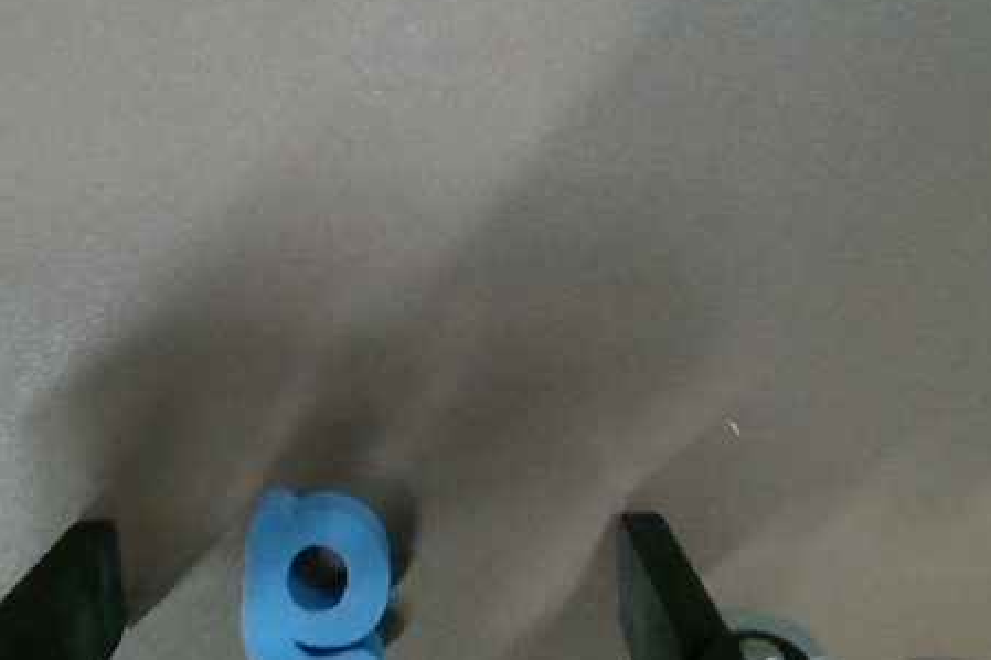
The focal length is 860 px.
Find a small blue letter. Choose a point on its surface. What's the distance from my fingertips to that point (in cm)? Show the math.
Where the fingertips would meet: at (369, 528), depth ≈ 16.4 cm
Small blue letter: at (312, 634), depth ≈ 14.0 cm
Forward = object depth - fingertip depth = 14.0 - 16.4 = -2.4 cm
Right of the fingertips ≈ -0.8 cm
Down from the fingertips ≈ 0.9 cm
Distance = √(forward² + right² + down²) = √((-2.4)² + (-0.8)² + 0.9²) = 2.7 cm
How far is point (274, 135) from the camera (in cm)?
13.7
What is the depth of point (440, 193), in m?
0.138
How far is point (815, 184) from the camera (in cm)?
13.9
